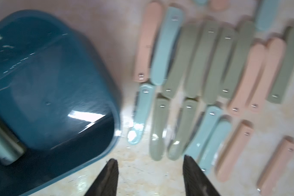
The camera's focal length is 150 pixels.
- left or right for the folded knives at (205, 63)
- Right
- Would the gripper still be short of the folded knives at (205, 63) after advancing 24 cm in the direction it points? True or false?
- False
